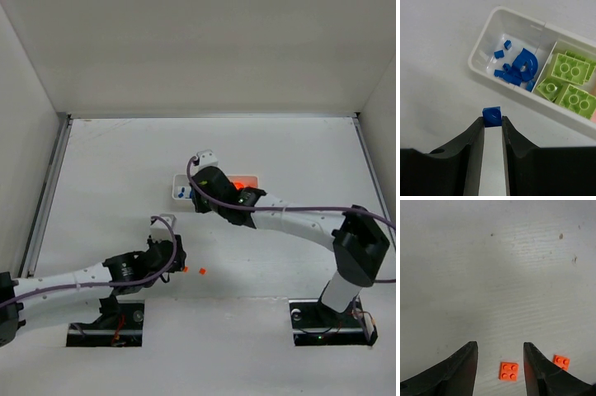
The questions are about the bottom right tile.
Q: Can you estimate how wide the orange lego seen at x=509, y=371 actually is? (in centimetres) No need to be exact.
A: 2
